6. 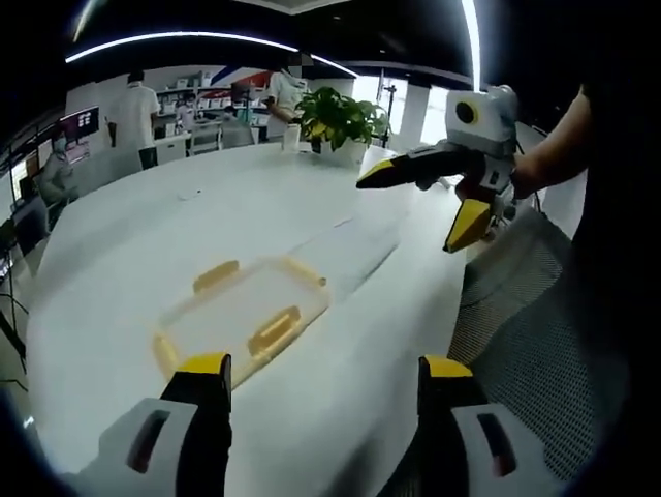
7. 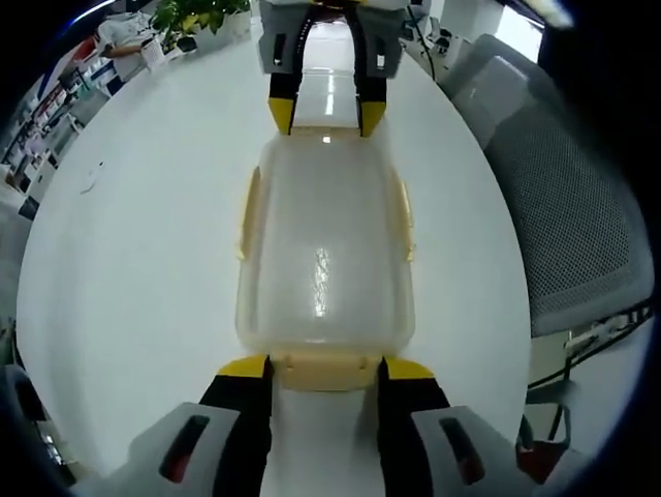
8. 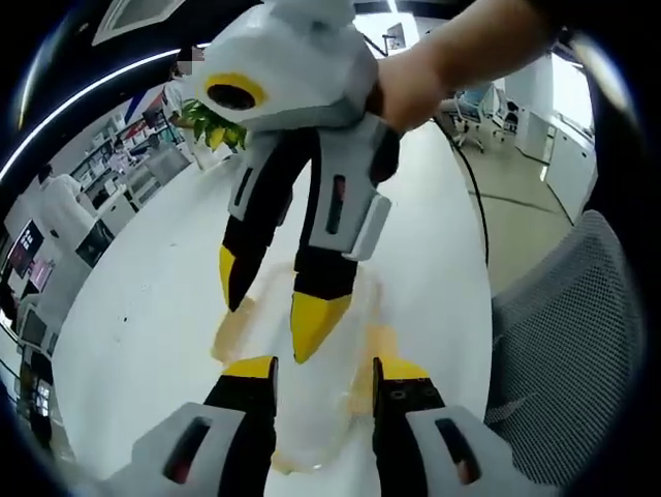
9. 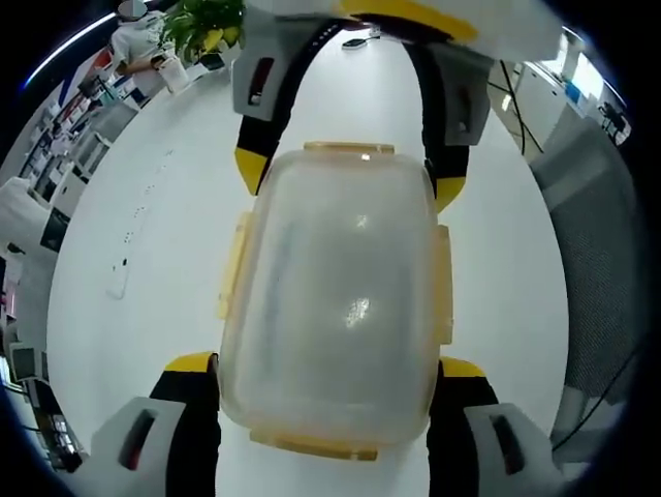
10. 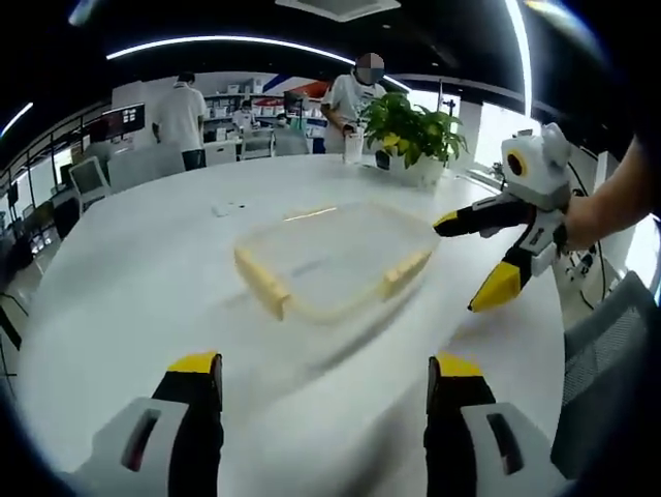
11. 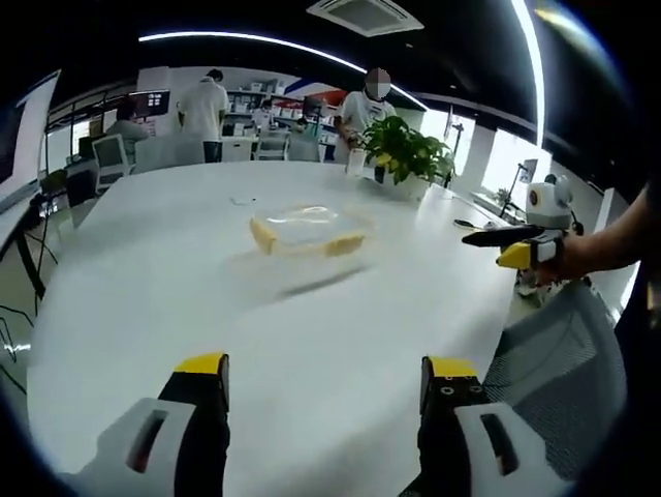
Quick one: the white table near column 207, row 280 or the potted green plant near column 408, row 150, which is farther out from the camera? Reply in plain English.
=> My answer is the potted green plant.
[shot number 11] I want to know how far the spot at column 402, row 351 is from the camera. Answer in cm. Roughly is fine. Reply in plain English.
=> I'd estimate 22 cm.
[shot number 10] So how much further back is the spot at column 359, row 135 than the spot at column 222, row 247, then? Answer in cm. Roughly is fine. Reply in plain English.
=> It's 60 cm farther away.
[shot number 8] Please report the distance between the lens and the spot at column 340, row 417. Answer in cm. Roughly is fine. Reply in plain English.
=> It's roughly 16 cm from the lens.
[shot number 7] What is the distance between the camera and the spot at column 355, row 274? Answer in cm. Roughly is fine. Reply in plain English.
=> It's 13 cm away.
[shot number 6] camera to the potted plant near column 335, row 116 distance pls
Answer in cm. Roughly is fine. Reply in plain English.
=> Somewhere near 70 cm.
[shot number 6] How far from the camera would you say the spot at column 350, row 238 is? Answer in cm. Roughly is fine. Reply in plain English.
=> 37 cm from the camera.
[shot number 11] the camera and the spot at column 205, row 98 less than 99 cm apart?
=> Nope
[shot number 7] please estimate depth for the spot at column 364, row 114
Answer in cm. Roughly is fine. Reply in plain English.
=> Estimated at 15 cm.
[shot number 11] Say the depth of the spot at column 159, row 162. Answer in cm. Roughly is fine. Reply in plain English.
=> Somewhere near 87 cm.
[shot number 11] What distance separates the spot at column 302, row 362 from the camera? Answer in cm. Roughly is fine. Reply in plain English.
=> 19 cm from the camera.
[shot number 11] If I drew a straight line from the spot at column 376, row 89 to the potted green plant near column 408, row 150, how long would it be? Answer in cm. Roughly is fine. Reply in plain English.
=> 113 cm or so.
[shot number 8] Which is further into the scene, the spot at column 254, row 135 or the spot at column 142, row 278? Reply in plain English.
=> The spot at column 142, row 278 is farther.
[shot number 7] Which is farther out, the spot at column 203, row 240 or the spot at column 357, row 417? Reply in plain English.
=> The spot at column 203, row 240 lies farther out.
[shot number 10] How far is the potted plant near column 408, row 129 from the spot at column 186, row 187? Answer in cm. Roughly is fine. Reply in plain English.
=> Roughly 71 cm in a straight line.
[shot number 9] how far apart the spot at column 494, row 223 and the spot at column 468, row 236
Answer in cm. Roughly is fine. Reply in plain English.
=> Roughly 5 cm.
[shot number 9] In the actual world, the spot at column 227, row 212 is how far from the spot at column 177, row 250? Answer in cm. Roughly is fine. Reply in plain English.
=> Looks like 7 cm.
